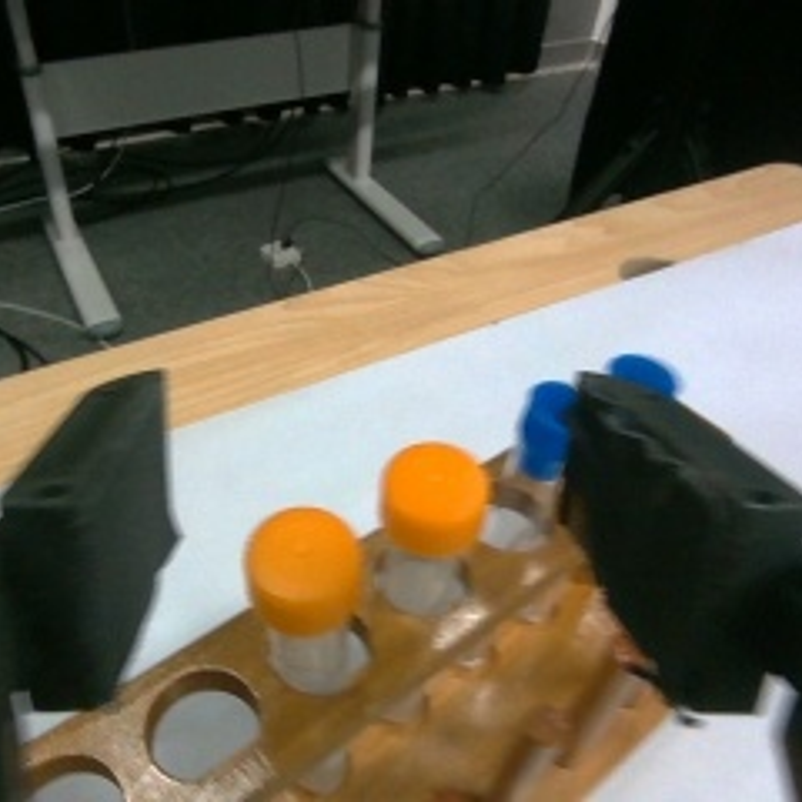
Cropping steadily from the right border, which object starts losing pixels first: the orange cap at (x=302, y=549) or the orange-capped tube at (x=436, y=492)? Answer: the orange-capped tube
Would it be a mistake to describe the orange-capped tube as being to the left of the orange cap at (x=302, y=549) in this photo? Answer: yes
